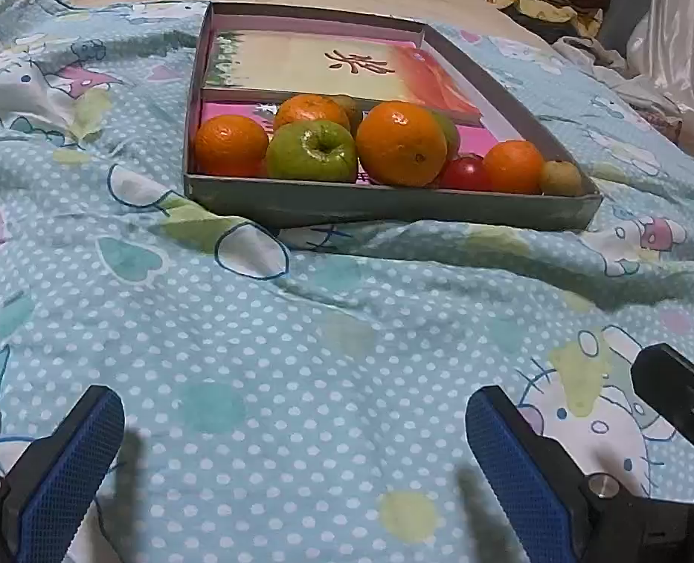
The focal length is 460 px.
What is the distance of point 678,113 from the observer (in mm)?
1145

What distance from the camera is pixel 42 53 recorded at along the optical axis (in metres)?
0.22

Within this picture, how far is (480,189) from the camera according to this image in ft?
0.74

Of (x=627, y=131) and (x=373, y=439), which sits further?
(x=627, y=131)

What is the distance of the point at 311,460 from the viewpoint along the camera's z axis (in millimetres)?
135

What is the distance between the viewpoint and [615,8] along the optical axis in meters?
1.39

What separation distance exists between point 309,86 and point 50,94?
0.18 m

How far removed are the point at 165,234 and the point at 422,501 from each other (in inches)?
5.58

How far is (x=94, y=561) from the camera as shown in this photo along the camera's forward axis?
0.09 m

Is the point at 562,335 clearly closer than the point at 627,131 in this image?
Yes

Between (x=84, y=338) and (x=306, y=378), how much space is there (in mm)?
77

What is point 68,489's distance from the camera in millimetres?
73

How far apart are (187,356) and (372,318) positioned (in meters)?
0.07

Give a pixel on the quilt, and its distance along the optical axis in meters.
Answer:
(229,339), 0.158 meters

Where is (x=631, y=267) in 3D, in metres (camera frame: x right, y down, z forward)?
(0.152, -0.006, 0.210)

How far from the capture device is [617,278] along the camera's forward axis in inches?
8.22

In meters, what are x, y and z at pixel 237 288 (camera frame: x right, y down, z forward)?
(-0.043, 0.003, 0.178)

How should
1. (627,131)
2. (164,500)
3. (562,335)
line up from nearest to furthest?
1. (164,500)
2. (562,335)
3. (627,131)
